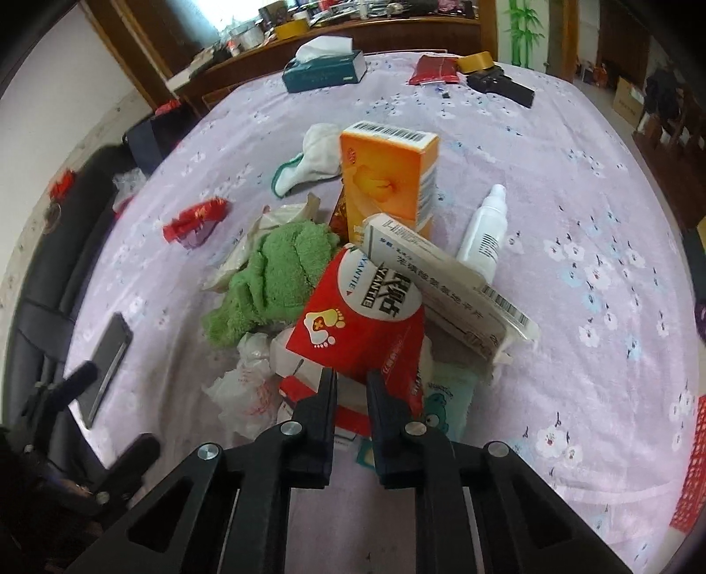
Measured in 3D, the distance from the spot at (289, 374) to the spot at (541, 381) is 0.161 m.
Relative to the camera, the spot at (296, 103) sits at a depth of 0.379 m.
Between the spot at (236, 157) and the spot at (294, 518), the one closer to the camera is the spot at (294, 518).
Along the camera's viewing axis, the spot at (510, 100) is 0.270 m out.
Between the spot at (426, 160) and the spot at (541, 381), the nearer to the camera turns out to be the spot at (426, 160).
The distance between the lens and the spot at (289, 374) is 0.136 m.
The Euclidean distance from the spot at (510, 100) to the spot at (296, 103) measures 0.363 m.
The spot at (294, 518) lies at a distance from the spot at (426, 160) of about 0.231 m.
